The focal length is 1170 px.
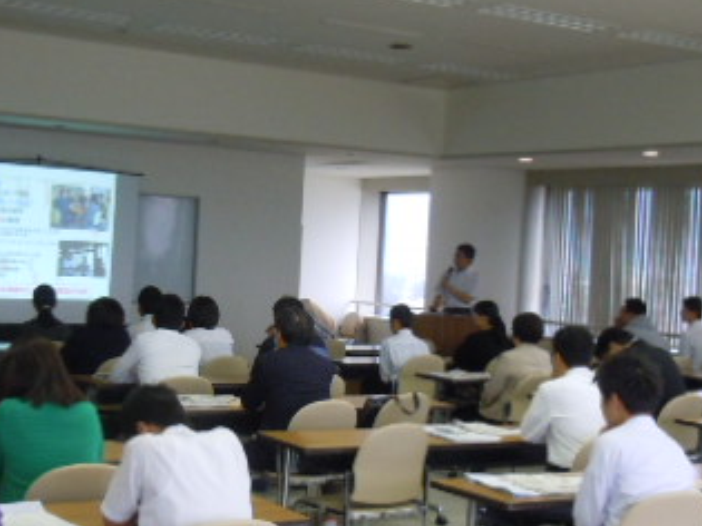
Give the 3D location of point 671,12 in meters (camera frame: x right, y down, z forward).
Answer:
(2.30, -1.80, 8.67)

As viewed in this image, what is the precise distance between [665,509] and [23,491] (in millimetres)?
2322

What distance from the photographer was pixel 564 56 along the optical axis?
10.8 meters

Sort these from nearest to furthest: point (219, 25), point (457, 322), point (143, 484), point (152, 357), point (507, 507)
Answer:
point (143, 484), point (507, 507), point (152, 357), point (219, 25), point (457, 322)

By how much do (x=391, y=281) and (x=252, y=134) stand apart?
21.9ft

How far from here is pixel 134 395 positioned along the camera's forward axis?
12.2 ft

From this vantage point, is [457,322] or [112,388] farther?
[457,322]

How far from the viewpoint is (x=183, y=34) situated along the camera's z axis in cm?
1017

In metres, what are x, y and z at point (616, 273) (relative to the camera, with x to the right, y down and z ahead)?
(3.05, 0.12, 13.85)

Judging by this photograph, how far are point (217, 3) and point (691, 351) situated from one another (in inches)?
215

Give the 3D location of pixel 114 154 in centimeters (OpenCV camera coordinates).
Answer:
(-245, -112, 1205)

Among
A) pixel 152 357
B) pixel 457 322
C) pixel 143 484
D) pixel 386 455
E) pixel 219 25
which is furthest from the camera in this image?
pixel 457 322

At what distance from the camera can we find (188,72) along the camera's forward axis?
37.0ft

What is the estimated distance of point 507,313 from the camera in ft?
46.8

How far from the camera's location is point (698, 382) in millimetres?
10304

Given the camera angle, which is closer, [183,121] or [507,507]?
[507,507]

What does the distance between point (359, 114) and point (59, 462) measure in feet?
28.4

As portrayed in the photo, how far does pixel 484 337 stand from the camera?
9425 millimetres

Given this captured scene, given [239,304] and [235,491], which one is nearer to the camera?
[235,491]

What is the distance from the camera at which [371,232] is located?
59.5 ft

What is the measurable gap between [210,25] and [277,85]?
216cm

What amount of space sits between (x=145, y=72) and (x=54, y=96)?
963 millimetres

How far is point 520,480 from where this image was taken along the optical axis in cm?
489
